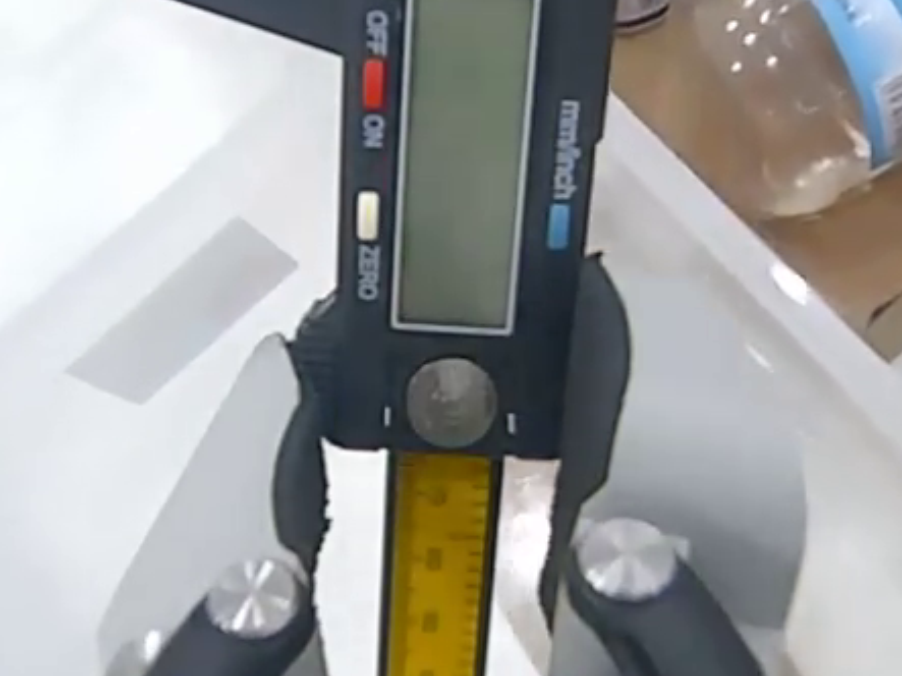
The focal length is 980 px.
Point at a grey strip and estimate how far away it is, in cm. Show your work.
Position in the image: (235, 267)
Edge pixels: (102, 388), (268, 239)
Apparent size = √((268 − 102)² + (388 − 239)²) = 223 px
Physical size ≈ 5.8 cm
Depth = focal length × physical size ÷ apparent size = 980 × 5.8 ÷ 223 = 25.5 cm
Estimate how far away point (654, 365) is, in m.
0.104
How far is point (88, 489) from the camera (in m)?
0.270
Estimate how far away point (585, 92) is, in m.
0.113
